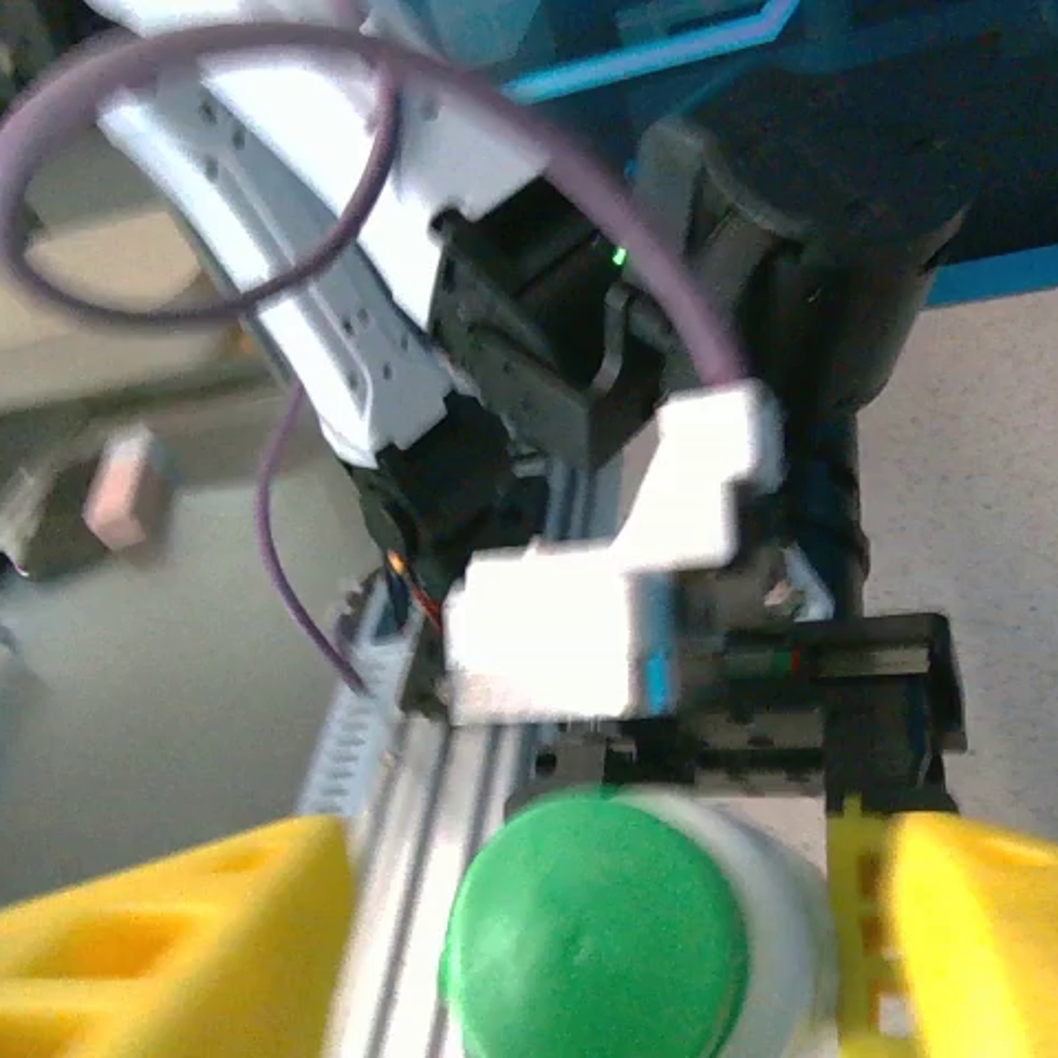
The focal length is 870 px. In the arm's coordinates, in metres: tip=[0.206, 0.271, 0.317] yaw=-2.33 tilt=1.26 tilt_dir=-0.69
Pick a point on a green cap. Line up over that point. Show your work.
Green cap: pixel (598, 942)
Going straight down, the gripper lands at: (653, 922)
Offset right in the image ≈ -0.008 m
Offset up in the image ≈ -0.002 m
Image right, in the arm's axes = (cos(yaw), sin(yaw)) = (cos(-2.33), sin(-2.33)) = (-0.688, -0.725)
Image up, in the arm's axes = (-sin(yaw), cos(yaw)) = (0.725, -0.688)
Move = offset right × image right + offset up × image up = -0.008 × (-0.688, -0.725) + (-0.002) × (0.725, -0.688) = (0.004, 0.007) m
New position = tip + move = (0.206, 0.271) + (0.004, 0.007) = (0.210, 0.278) m
Distance to move = √(0.004² + 0.007²) = 0.008 m
Already lined up (within 0.02 m)? 0.008 < 0.02, so yes
